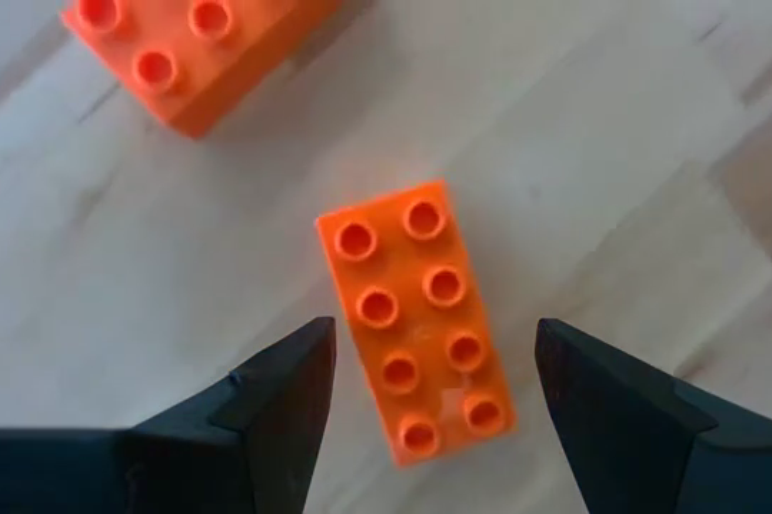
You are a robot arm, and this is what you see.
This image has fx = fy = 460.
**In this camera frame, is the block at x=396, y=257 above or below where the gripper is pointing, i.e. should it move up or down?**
Should be up.

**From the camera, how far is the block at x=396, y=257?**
10.6 cm or so.

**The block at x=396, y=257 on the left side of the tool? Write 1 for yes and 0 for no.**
1

